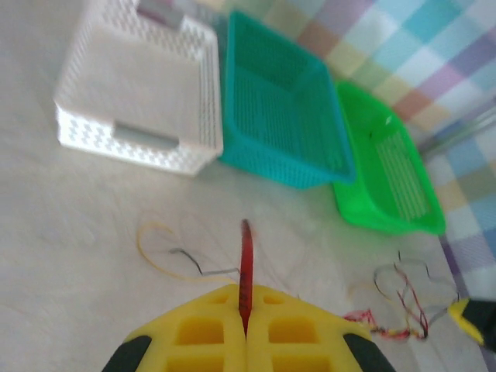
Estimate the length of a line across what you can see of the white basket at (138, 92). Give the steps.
True size ≈ 21.0 cm
Edge pixels: (65, 64), (219, 101)
Apparent size = √((219 − 65)² + (101 − 64)²) = 158 px
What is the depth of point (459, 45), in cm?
68.5
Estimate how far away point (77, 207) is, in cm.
36.9
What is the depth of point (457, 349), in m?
0.62
